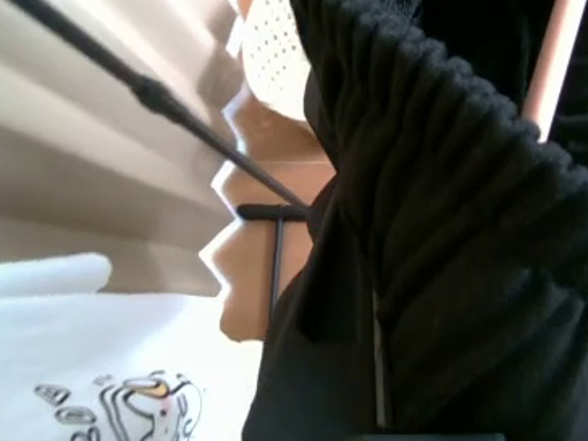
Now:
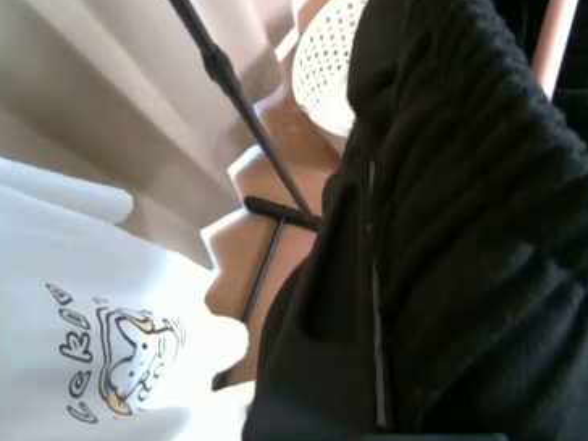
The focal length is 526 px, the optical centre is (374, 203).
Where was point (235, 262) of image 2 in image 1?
[243, 274]
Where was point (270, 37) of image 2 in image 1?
[216, 36]
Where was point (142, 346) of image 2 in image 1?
[161, 413]
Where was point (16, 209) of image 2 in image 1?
out of view
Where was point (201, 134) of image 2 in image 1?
[174, 159]
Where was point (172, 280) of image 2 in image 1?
[175, 325]
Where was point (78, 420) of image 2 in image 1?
out of view
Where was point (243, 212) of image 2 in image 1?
[238, 223]
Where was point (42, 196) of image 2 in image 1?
[8, 291]
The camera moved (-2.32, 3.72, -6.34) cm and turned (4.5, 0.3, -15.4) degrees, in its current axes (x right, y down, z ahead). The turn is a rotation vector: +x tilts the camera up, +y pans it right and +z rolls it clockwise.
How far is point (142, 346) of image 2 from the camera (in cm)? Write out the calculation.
Match in image 1: (161, 413)
Lens distortion: small
With the camera's turn undone = (161, 413) rotated by (-4.5, -0.3, 15.4) degrees = (96, 395)
Shift in y = 395 - 346 = 49 px
Pixels from centre = 395 - 203 = 192 px
Depth = (focal length * move down - pixels from centre * move ahead) / shift = (526 * 3.72 - 192 * (-6.34)) / 49 = (1956.72 - (-1217.28)) / 49 = 3174 / 49 = 64.8 cm
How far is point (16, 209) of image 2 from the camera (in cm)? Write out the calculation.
Match in image 1: out of view, so can't triangulate
Estimated depth ~ 56.0 cm
